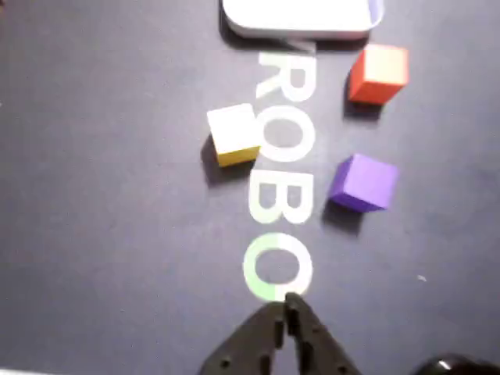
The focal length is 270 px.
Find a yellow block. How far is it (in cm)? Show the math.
Position in the image: (232, 134)
Endpoints: (212, 139), (256, 130)
Size in pixels = sqrt((256 - 212)^2 + (139 - 130)^2) = 45 px
Real size: about 2.6 cm
Depth = focal length * real size / size in pixels = 270 * 2.6 / 45 = 15.6 cm
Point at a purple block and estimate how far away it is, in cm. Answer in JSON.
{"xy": [364, 182], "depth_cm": 15.8}
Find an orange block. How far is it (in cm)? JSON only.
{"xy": [378, 73], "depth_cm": 17.1}
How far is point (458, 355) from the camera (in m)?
0.17
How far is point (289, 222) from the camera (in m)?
0.17
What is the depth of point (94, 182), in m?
0.16
